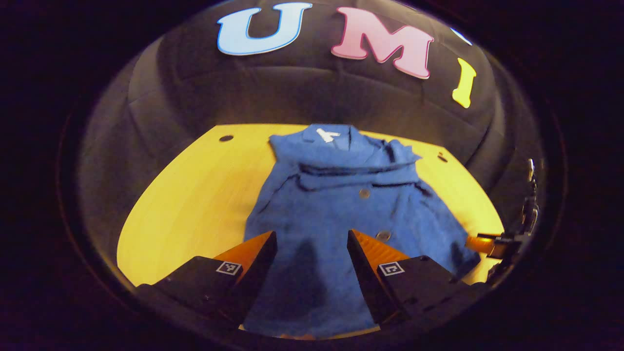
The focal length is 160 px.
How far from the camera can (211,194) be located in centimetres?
25.6

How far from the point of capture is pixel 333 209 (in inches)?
8.79

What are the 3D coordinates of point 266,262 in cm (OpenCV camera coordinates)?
(-3.6, 7.5, 10.6)

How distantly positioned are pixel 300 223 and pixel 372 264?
139 millimetres

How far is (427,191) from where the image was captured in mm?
226

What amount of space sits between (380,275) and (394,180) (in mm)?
227

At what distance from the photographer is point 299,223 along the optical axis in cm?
20.6

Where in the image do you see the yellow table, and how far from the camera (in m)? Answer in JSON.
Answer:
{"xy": [195, 195], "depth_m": 0.252}

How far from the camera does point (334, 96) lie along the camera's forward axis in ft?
1.302

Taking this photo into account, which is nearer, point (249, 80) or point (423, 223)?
point (423, 223)

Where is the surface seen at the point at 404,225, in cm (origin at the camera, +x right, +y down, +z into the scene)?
(13.5, 7.6, 18.8)

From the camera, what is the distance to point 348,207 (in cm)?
22.5

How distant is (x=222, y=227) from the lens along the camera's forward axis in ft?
0.673

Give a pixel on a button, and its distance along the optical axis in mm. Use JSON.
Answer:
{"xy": [363, 193], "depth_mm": 244}

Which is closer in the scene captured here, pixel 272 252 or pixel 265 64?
pixel 272 252

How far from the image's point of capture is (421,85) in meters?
0.261

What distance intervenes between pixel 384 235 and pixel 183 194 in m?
0.383

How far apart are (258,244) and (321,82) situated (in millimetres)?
452

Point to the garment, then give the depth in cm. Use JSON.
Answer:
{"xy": [341, 205], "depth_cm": 22.9}

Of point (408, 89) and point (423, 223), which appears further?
point (408, 89)
